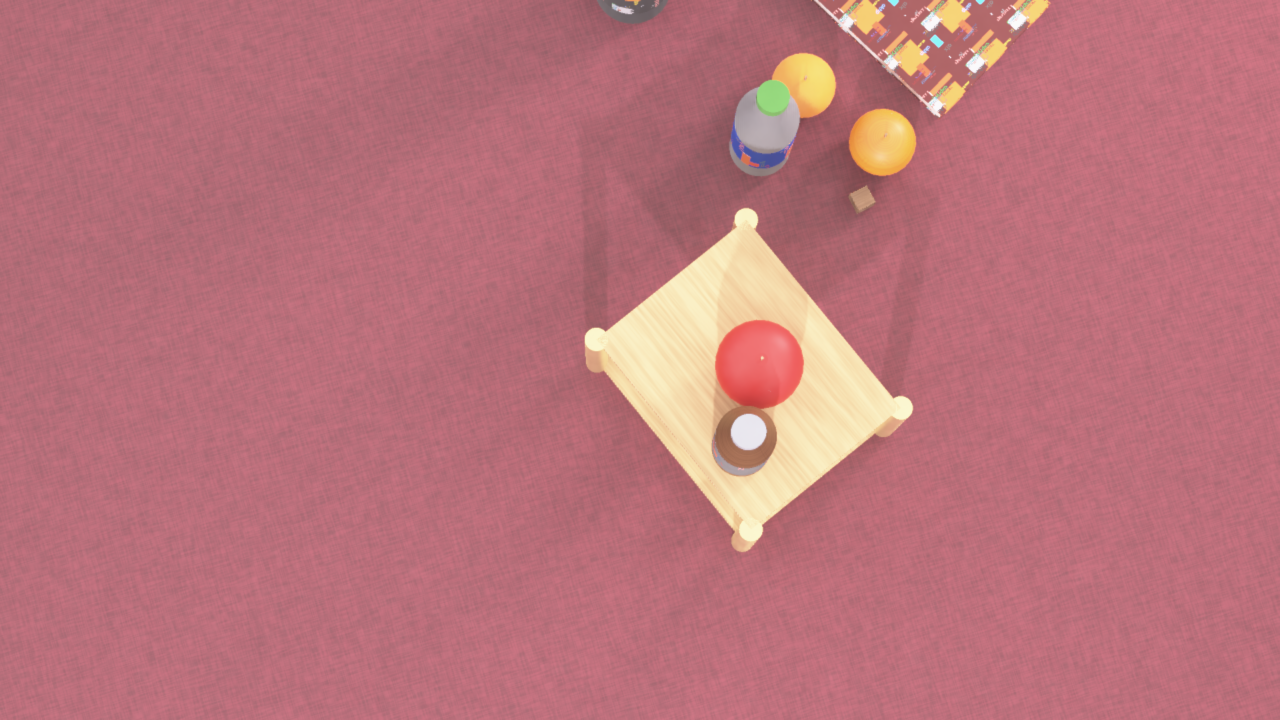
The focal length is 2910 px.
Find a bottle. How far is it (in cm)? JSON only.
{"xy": [744, 441], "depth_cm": 250.2}
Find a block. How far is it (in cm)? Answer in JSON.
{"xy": [861, 199], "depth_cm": 282.9}
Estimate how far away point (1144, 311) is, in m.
2.838
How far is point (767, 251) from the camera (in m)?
2.671
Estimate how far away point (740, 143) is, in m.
2.748
